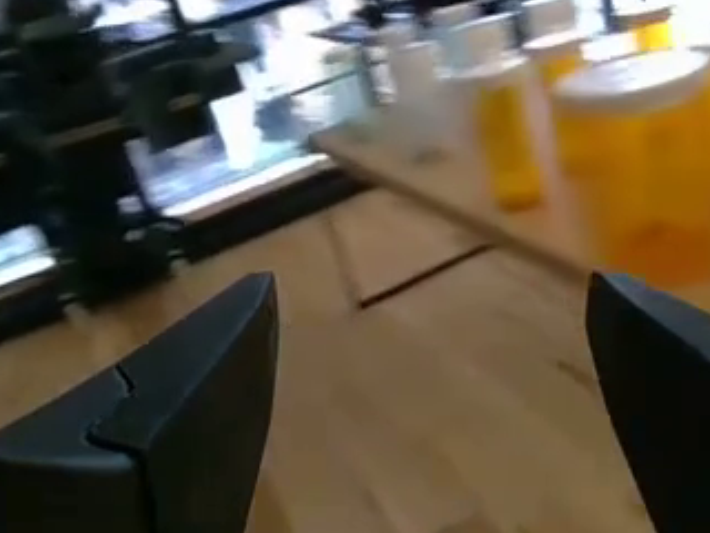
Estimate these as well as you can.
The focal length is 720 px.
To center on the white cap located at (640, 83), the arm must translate right.
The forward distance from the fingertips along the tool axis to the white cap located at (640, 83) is 4 in.
